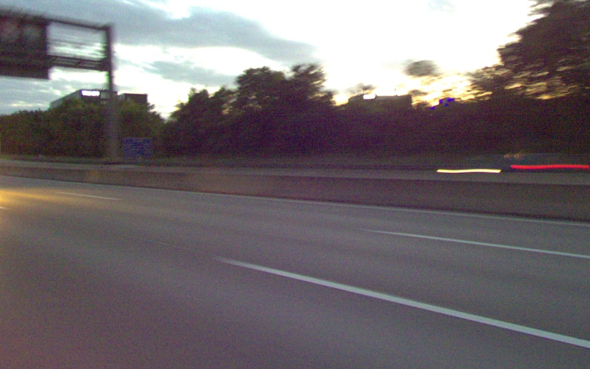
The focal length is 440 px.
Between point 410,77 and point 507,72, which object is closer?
point 507,72

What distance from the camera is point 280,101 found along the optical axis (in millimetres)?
52201

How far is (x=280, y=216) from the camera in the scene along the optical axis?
11.6m

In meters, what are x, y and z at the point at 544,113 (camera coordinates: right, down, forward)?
(19.84, -5.41, 33.85)

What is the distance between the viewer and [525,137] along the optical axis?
34719 mm

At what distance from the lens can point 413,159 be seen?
123 feet

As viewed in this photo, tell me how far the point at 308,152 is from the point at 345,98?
7495mm

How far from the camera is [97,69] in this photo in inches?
1176

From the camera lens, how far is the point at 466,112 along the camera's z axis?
3788cm

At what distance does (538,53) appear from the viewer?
32009mm

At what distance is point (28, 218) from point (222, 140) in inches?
1973

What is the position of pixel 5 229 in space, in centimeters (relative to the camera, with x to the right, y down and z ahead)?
(-655, 96, 1057)

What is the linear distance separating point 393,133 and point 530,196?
33.2m

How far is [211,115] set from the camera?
6279cm

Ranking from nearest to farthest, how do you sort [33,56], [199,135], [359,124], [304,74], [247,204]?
[247,204], [33,56], [359,124], [304,74], [199,135]

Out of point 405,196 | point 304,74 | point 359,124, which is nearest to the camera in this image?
point 405,196

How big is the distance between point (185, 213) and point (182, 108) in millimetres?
62256

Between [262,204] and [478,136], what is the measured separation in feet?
90.1

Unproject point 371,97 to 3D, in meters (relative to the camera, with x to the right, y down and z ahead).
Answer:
(9.49, -10.41, 53.91)

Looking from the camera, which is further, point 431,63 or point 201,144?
point 201,144

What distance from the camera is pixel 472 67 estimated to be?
43645 mm

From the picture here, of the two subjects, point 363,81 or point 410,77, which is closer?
point 410,77

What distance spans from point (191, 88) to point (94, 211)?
62.5 meters
